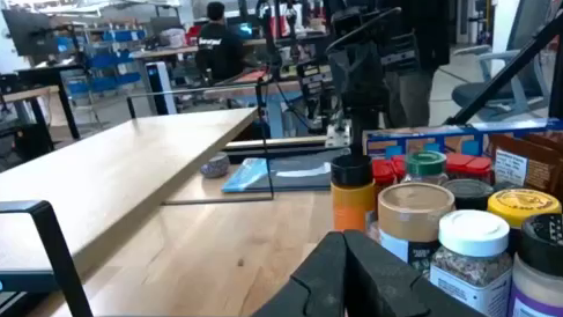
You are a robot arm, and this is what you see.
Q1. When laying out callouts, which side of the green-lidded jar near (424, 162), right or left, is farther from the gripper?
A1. Right

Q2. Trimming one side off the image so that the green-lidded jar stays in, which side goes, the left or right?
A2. Left

